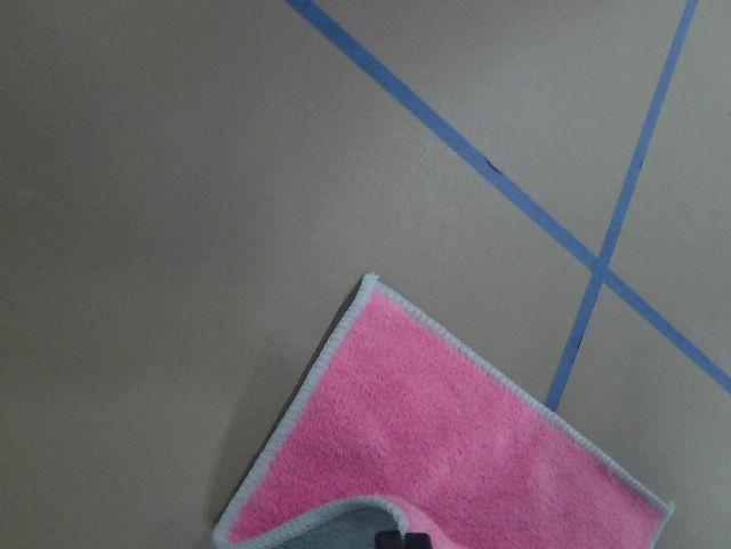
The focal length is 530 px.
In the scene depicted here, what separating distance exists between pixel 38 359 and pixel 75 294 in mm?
26

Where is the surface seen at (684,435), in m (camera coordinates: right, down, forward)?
(0.209, 0.103, 0.345)

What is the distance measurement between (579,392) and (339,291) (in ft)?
0.525

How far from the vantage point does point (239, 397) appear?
0.219 m

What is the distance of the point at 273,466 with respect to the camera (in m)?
0.218

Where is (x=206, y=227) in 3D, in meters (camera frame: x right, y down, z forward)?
(-0.066, -0.021, 0.219)

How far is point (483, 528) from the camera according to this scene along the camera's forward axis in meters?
0.261

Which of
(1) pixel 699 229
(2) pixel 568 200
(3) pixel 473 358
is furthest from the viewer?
(1) pixel 699 229

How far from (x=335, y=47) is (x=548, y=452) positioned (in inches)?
9.22

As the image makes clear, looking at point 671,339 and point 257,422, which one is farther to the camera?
point 671,339

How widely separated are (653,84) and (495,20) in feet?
0.456

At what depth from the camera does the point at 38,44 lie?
195mm

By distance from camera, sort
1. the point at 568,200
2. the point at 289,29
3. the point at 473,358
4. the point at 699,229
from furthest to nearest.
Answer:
the point at 699,229
the point at 568,200
the point at 473,358
the point at 289,29

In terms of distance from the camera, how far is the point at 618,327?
0.324m

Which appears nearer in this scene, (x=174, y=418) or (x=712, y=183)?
(x=174, y=418)

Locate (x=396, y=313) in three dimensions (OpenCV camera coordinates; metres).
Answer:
(0.015, 0.017, 0.249)

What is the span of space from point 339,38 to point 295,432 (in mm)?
183

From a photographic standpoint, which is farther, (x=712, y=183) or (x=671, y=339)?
(x=712, y=183)

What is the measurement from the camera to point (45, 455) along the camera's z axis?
187 millimetres

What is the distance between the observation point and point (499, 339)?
11.07 inches

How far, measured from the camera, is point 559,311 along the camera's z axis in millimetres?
302

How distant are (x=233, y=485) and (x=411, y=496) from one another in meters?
0.082

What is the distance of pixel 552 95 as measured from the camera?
31.6 cm
